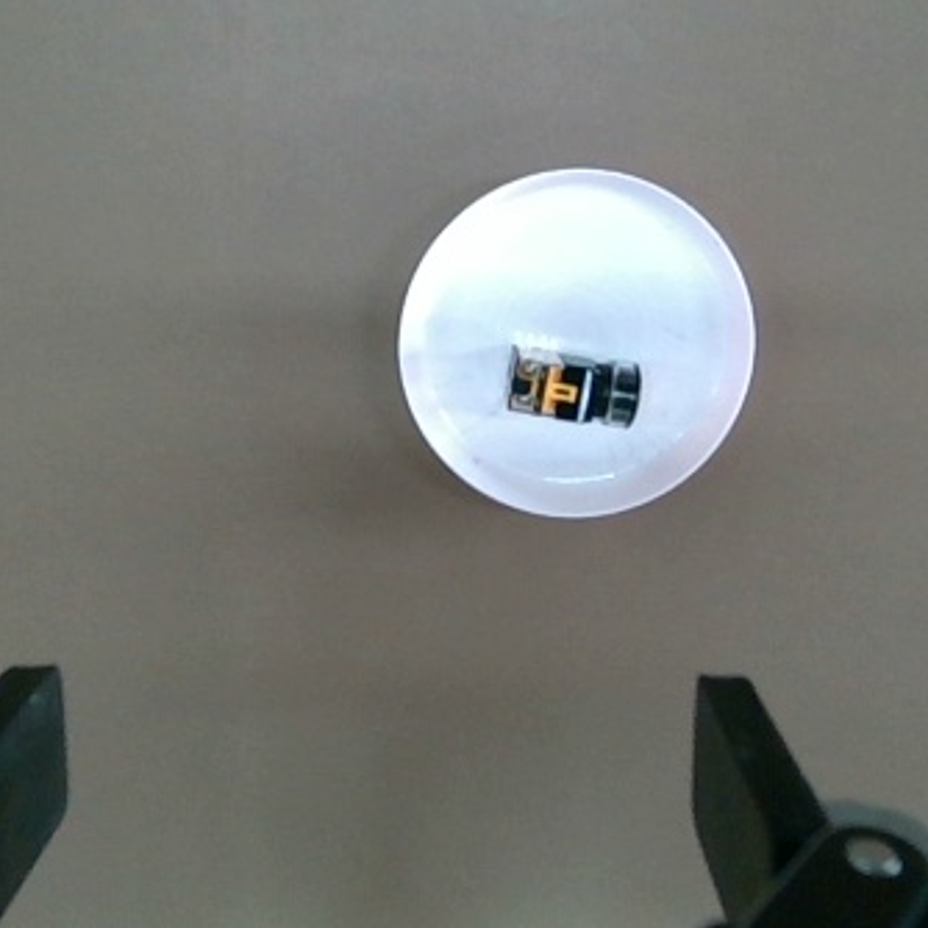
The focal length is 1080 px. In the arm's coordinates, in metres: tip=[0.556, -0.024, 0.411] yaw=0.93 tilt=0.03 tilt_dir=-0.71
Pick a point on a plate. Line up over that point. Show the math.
Plate: pixel (579, 318)
Spot straight below the gripper: (432, 314)
Error right in the picture ≈ 0.078 m
Error up in the picture ≈ -0.004 m
Picture right, in the arm's axes = (cos(yaw), sin(yaw)) = (cos(0.93), sin(0.93)) = (0.598, 0.802)
Picture up, in the arm's axes = (-sin(yaw), cos(yaw)) = (-0.802, 0.598)
Move = error right × picture right + error up × picture up = 0.078 × (0.598, 0.802) + (-0.004) × (-0.802, 0.598) = (0.050, 0.060) m
New position = tip + move = (0.556, -0.024) + (0.050, 0.060) = (0.606, 0.036) m
Distance to move = √(0.050² + 0.060²) = 0.078 m
Already lined up (within 0.02 m)? 0.078 ≥ 0.02, so no
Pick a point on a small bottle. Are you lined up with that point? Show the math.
Small bottle: pixel (554, 387)
Spot straight below the gripper: (432, 314)
Error right in the picture ≈ 0.062 m
Error up in the picture ≈ -0.035 m
Picture right, in the arm's axes = (cos(yaw), sin(yaw)) = (cos(0.93), sin(0.93)) = (0.598, 0.802)
Picture up, in the arm's axes = (-sin(yaw), cos(yaw)) = (-0.802, 0.598)
Move = error right × picture right + error up × picture up = 0.062 × (0.598, 0.802) + (-0.035) × (-0.802, 0.598) = (0.065, 0.029) m
New position = tip + move = (0.556, -0.024) + (0.065, 0.029) = (0.621, 0.005) m
Distance to move = √(0.065² + 0.029²) = 0.071 m
Lined up (within 0.02 m)? 0.071 ≥ 0.02, so no
